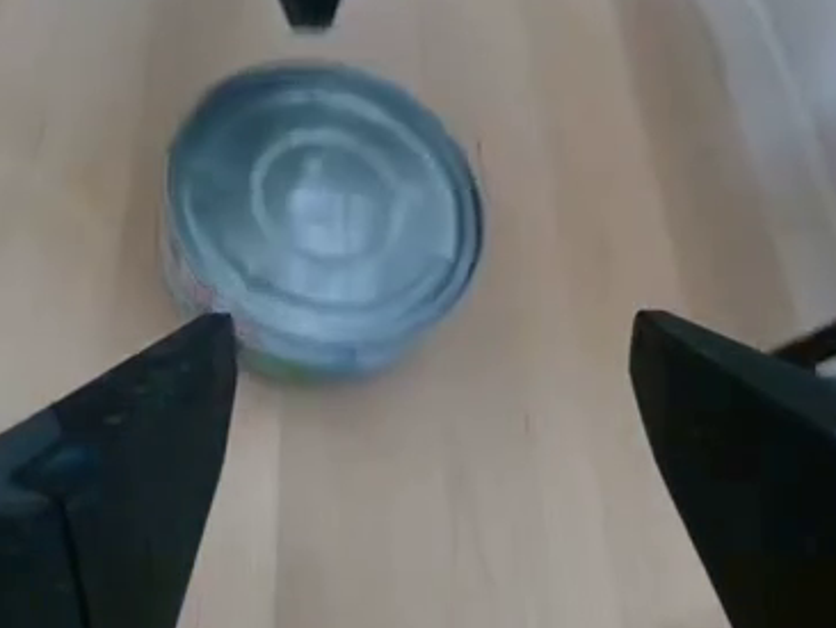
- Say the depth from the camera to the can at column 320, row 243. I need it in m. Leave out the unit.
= 0.196
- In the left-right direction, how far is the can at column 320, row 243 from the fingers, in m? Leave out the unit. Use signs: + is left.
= 0.021
